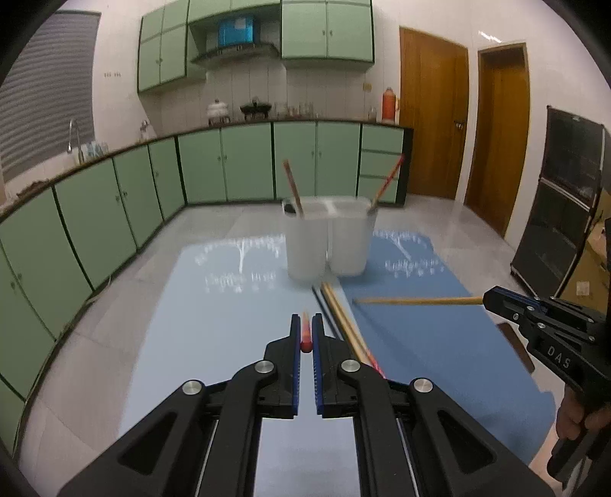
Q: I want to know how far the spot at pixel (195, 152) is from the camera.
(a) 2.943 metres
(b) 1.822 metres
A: b
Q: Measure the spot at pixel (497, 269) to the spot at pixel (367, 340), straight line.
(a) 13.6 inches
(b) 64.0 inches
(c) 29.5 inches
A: b
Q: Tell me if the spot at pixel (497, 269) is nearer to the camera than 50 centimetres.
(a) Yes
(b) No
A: b
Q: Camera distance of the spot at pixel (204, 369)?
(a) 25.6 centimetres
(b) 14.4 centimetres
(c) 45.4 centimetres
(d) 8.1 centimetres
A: a
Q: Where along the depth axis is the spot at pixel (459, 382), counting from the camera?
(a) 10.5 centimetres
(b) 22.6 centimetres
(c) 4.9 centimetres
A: b
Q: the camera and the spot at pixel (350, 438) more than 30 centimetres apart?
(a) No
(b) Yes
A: a
